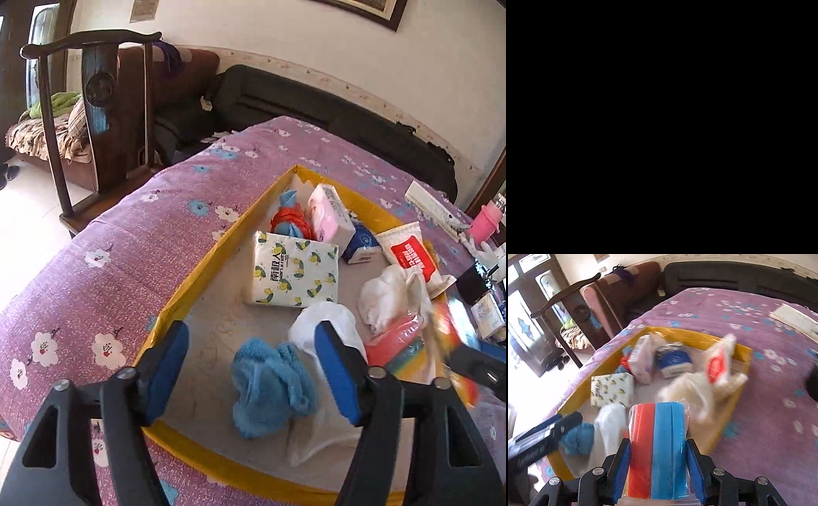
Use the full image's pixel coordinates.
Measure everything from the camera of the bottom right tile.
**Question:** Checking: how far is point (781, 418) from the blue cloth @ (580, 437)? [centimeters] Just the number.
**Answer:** 29.2

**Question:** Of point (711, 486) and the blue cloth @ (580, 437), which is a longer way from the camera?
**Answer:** blue cloth @ (580, 437)

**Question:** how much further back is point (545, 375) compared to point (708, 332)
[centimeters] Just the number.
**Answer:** 185.0

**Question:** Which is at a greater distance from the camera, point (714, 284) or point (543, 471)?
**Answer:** point (714, 284)

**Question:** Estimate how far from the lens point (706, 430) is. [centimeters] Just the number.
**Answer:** 17.1

